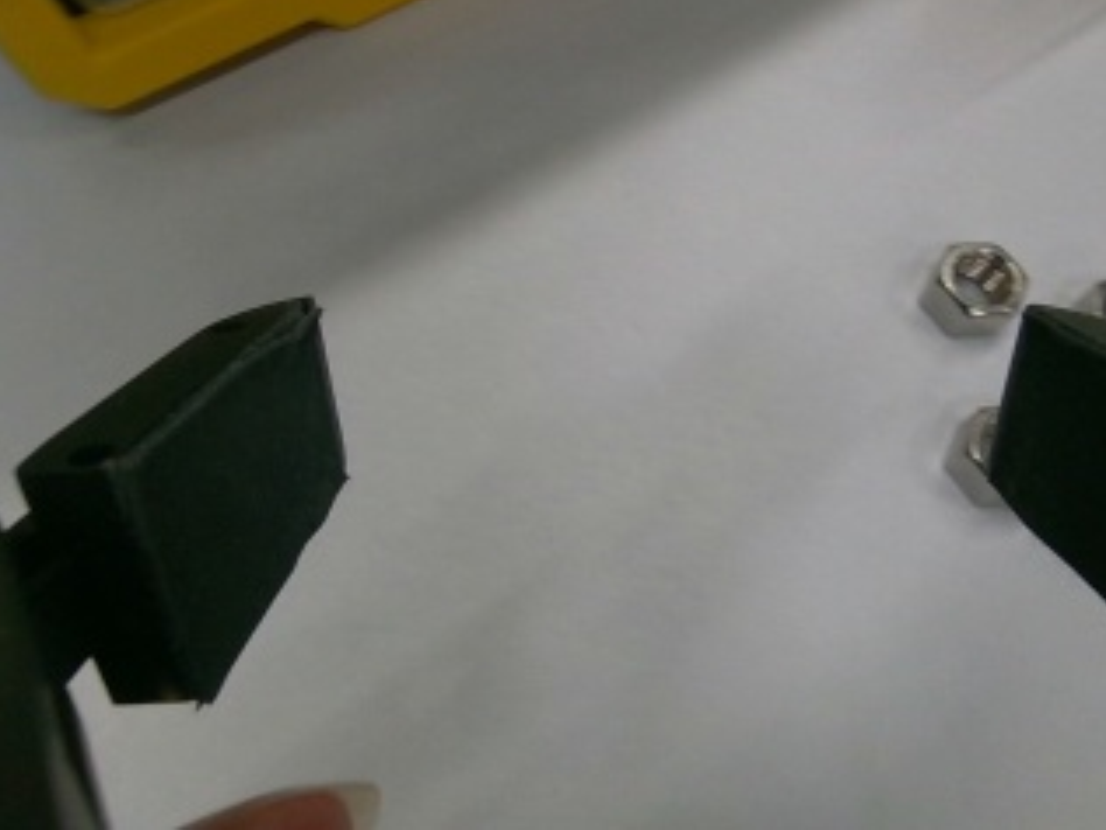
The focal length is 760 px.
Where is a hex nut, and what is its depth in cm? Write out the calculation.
Location: (981, 281)
Opposite edges: (939, 323), (1006, 257)
Apparent size = sqrt((1006 - 939)**2 + (323 - 257)**2) = 94 px
Actual size ~ 2.3 cm
Depth = focal length * actual size / apparent size = 760 * 2.3 / 94 = 18.6 cm
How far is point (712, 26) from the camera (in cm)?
23.1
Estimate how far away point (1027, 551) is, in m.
0.172
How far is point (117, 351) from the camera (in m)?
0.183
